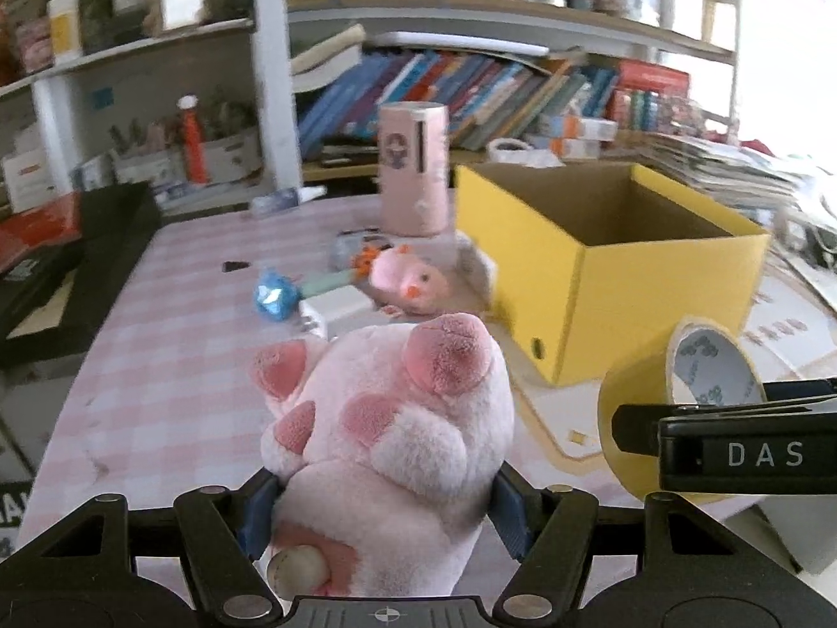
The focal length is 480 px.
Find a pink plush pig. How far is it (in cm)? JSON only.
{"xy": [389, 440], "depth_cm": 11.0}
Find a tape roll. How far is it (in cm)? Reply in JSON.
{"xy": [694, 362], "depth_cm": 20.1}
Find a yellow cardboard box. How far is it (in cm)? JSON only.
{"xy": [595, 255], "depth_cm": 30.0}
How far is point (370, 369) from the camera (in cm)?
12.1
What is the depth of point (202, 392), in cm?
36.6
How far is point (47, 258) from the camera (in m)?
0.48
